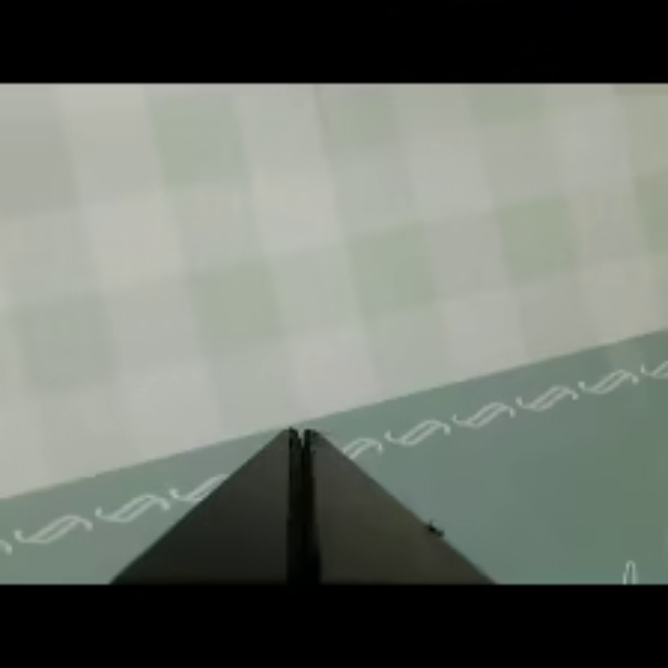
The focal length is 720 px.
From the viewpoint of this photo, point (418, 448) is 35 cm away.
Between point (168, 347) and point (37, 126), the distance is 12 cm.
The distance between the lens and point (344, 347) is 34 cm.
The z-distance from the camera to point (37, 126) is 32 cm.
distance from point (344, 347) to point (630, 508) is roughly 17 cm
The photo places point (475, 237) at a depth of 36 cm.
